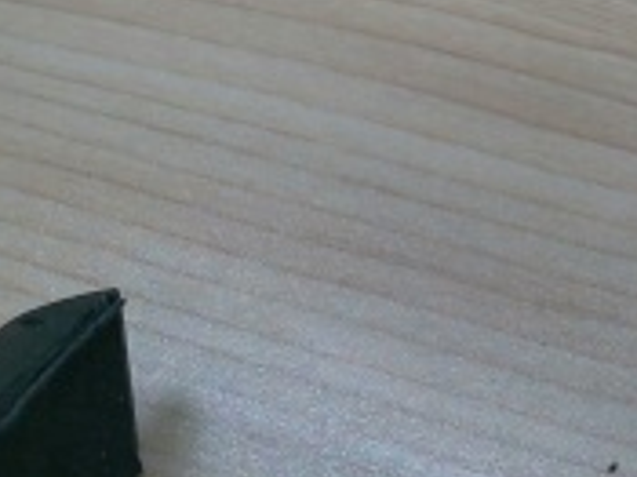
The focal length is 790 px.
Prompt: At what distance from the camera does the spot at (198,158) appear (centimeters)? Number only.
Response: 12.3

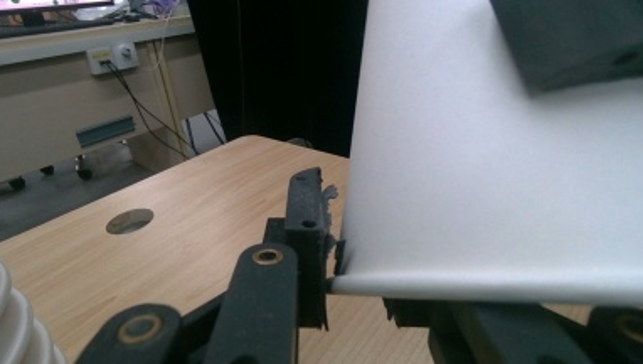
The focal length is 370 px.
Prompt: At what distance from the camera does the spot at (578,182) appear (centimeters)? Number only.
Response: 5.4

